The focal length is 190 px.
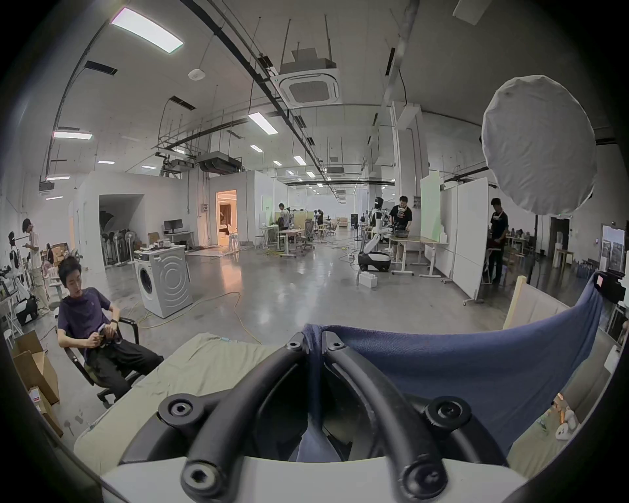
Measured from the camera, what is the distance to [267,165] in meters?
6.940

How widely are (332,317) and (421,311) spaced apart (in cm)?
116.1

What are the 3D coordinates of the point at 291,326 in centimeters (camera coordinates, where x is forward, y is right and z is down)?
(193.4, -25.2, 81.1)

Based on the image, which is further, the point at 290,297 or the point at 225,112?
the point at 225,112

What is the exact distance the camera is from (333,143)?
655.7 cm

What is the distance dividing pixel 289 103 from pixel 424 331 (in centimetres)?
399.0

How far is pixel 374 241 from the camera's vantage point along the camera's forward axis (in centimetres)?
377.1

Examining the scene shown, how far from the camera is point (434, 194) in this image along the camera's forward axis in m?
3.242

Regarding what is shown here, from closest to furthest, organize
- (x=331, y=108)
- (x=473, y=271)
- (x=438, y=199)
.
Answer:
(x=473, y=271)
(x=438, y=199)
(x=331, y=108)

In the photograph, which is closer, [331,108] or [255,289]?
[255,289]

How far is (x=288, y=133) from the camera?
18.463 feet

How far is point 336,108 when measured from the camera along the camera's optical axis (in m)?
4.878

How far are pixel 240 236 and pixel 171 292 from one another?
5163 millimetres

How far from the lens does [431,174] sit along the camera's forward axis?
3248mm

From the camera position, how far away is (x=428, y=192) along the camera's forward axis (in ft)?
11.529

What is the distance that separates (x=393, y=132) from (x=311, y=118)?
9.468ft

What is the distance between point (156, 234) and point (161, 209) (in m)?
0.952

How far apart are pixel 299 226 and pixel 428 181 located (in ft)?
13.637

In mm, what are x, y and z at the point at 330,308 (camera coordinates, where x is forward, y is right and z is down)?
(2355, 203, 729)

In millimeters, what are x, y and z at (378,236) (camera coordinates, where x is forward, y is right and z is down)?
(3721, 1321, -321)

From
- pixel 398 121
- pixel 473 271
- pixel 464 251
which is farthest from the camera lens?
pixel 398 121

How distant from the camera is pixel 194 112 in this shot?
3.661 metres

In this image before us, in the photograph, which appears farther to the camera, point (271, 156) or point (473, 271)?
point (271, 156)
